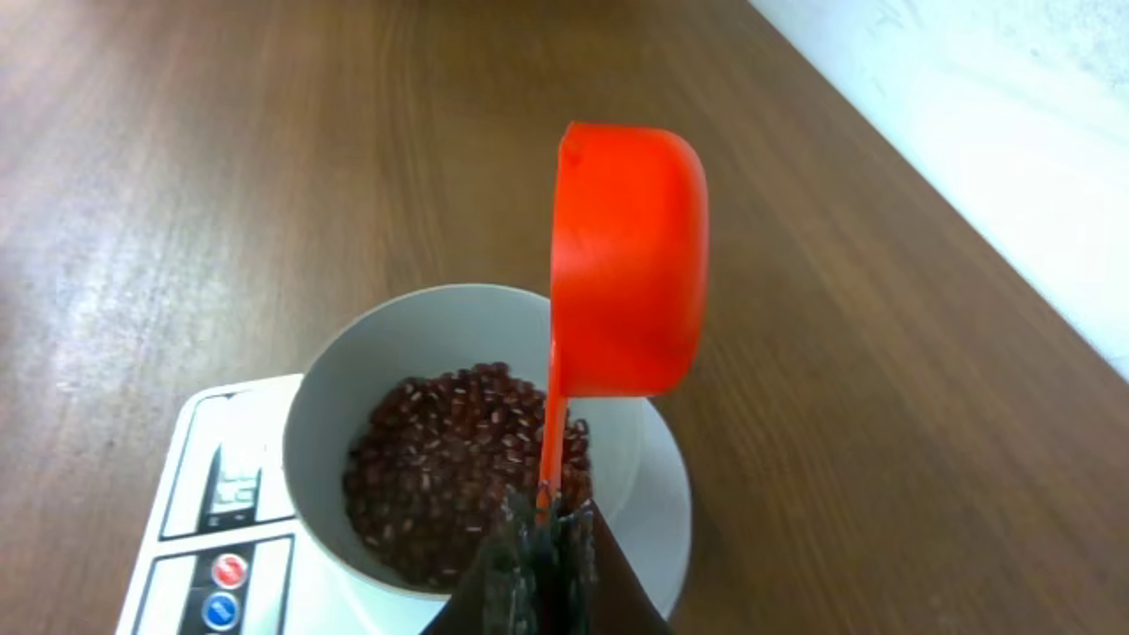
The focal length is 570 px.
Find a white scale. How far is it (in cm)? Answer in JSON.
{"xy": [233, 572], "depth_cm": 22.1}
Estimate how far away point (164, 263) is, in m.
0.347
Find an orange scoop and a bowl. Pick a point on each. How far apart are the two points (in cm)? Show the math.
Orange scoop: pixel (628, 214), depth ~ 10.0 cm
Bowl: pixel (441, 328), depth ~ 24.0 cm
Gap across the image ~ 6.6 cm
Depth gap = 24.0 - 10.0 = 14.0 cm
Distance = sqrt(gap across the image**2 + depth gap**2) = sqrt(6.6**2 + 14.0**2) = 15.5 cm
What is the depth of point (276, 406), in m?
0.268
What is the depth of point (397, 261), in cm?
36.3
